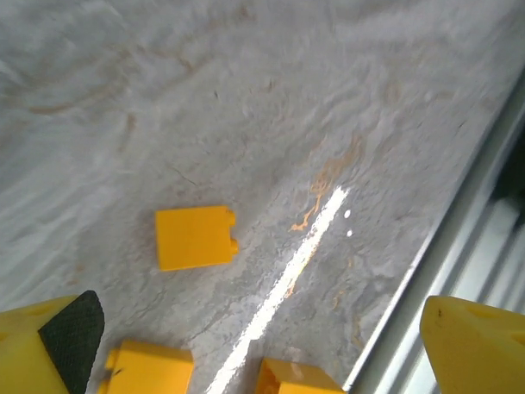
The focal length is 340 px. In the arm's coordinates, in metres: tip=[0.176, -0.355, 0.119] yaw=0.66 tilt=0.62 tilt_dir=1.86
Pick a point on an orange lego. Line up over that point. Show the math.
Orange lego: pixel (195, 236)
Going straight down, the gripper lands at: (212, 270)
Gap right in the picture ~ -0.012 m
Gap up in the picture ~ 0.019 m
Picture right, in the arm's axes = (cos(yaw), sin(yaw)) = (cos(0.66), sin(0.66)) = (0.790, 0.613)
Picture up, in the arm's axes = (-sin(yaw), cos(yaw)) = (-0.613, 0.790)
Move = gap right * picture right + gap up * picture up = -0.012 * (0.790, 0.613) + 0.019 * (-0.613, 0.790) = (-0.021, 0.008) m
New position = tip + move = (0.176, -0.355) + (-0.021, 0.008) = (0.155, -0.347) m
Distance to move = sqrt((-0.021)**2 + 0.008**2) = 0.022 m
Lined up before moving (within 0.02 m)? 0.022 >= 0.02, so no
